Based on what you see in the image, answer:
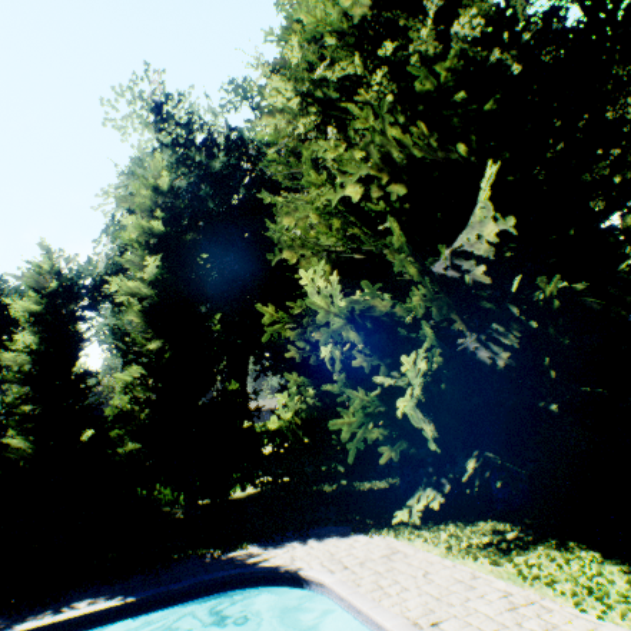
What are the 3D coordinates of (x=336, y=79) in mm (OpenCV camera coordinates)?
(677, -8130, 15572)

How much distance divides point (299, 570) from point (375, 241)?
32.7 ft

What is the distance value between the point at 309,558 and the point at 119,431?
38.0ft

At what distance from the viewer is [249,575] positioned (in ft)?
37.8

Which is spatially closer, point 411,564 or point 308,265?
point 411,564

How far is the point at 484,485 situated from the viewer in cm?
1697

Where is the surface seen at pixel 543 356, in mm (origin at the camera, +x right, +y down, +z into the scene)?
(5500, 987, 11803)

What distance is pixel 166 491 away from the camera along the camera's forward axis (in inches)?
861

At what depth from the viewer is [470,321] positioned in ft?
40.6

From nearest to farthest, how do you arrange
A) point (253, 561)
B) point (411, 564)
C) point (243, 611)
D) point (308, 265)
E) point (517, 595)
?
point (517, 595)
point (411, 564)
point (243, 611)
point (253, 561)
point (308, 265)

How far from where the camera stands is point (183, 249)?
20167 millimetres

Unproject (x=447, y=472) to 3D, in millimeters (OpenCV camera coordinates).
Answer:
(3697, 4485, 13692)

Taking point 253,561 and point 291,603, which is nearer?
point 291,603

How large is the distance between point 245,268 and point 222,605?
82.8 feet

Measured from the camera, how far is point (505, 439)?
12.1 metres

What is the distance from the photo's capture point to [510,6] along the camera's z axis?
12.0m

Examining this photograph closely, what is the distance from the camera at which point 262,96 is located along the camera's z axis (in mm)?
18157

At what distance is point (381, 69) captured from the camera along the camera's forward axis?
51.0ft

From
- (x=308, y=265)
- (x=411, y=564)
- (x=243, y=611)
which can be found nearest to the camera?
(x=411, y=564)

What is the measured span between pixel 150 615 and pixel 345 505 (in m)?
8.13

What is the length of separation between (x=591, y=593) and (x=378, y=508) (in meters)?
8.32

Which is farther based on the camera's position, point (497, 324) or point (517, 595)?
point (497, 324)

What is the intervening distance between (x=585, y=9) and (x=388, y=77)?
5.61m
